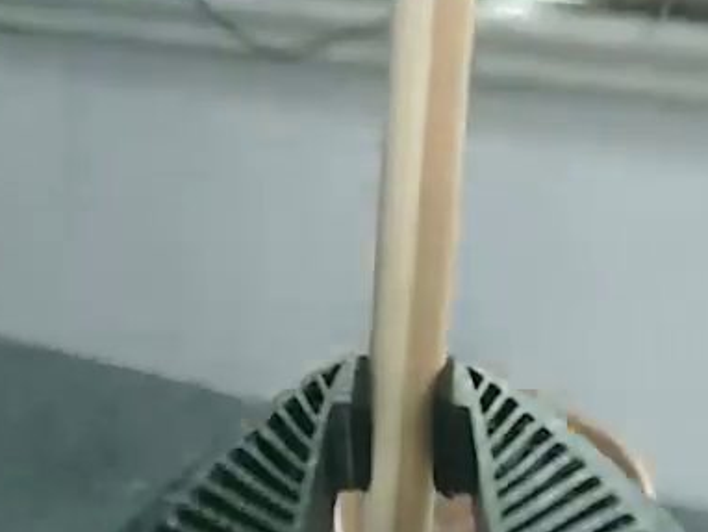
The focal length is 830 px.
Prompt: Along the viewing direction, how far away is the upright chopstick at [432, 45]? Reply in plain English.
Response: Estimated at 115 mm.

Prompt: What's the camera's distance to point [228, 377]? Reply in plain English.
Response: Somewhere near 564 mm.

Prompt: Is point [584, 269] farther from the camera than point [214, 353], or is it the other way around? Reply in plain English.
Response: Point [214, 353] is deeper.

